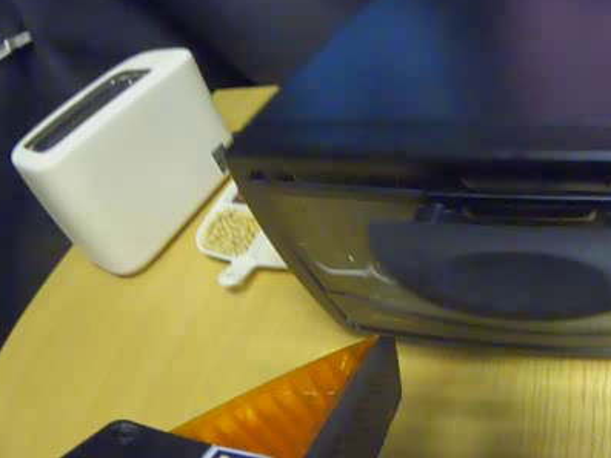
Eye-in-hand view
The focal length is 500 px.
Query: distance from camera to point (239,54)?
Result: About 0.720 metres.
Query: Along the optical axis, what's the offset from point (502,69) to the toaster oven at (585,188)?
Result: About -0.042 metres.
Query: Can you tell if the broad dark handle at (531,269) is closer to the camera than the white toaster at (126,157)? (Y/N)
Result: Y.
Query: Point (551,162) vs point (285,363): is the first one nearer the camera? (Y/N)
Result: Y.
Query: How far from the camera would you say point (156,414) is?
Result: About 0.373 metres.
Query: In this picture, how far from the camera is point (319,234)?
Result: About 0.233 metres.
